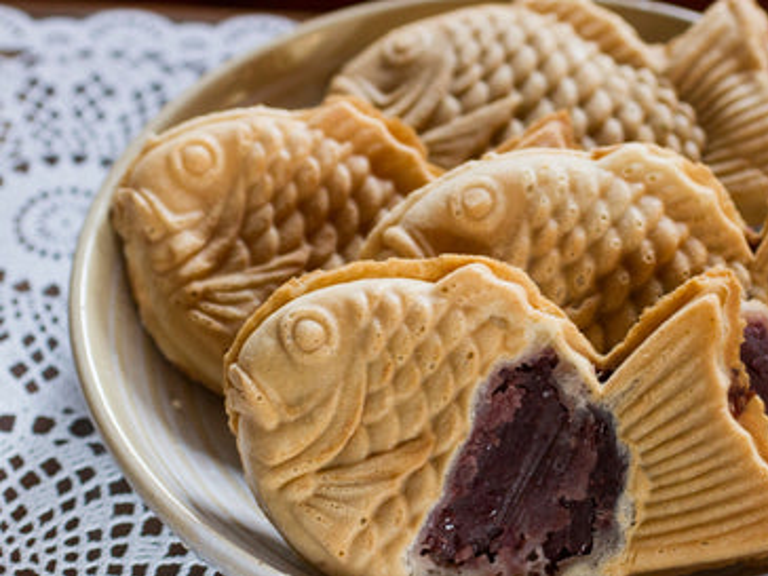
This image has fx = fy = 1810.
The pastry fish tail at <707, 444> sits 0.41 m from the camera.
